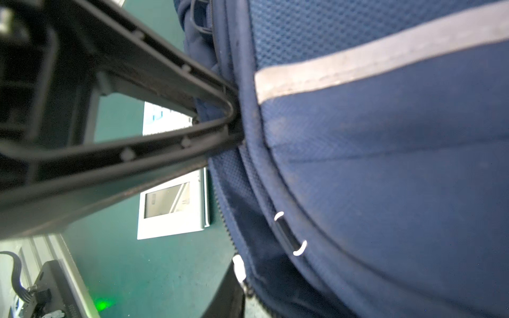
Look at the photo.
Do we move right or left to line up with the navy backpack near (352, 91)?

right

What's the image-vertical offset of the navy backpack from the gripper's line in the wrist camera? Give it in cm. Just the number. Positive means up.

+8.1

